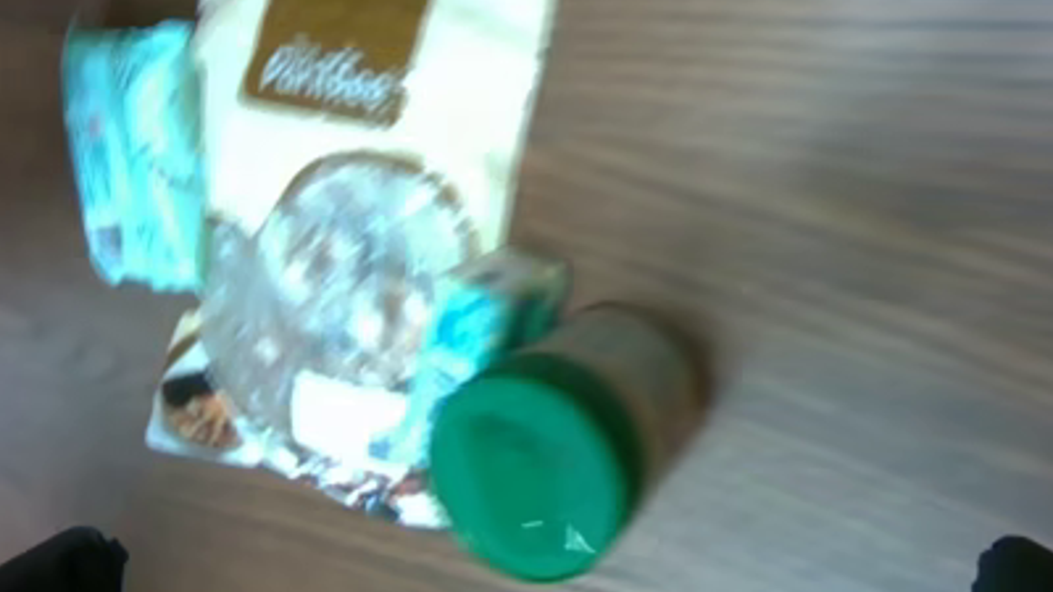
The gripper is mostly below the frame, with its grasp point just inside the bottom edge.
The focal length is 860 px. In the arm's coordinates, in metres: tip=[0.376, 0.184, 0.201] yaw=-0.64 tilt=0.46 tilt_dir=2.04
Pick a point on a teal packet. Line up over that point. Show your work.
Teal packet: at (132, 88)
Spot straight below the gripper: (828, 242)
Error right in the image ≈ -0.289 m
Error up in the image ≈ 0.047 m
Image right, in the arm's axes = (cos(yaw), sin(yaw)) = (cos(-0.64), sin(-0.64)) = (0.802, -0.597)
Image up, in the arm's axes = (-sin(yaw), cos(yaw)) = (0.597, 0.802)
Move = error right * image right + error up * image up = -0.289 * (0.802, -0.597) + 0.047 * (0.597, 0.802) = (-0.204, 0.210) m
Target = tip + move = (0.376, 0.184) + (-0.204, 0.210) = (0.172, 0.394) m
Distance to move = sqrt((-0.204)^2 + 0.210^2) = 0.293 m
Lined up already (within 0.02 m)? 0.293 >= 0.02, so no
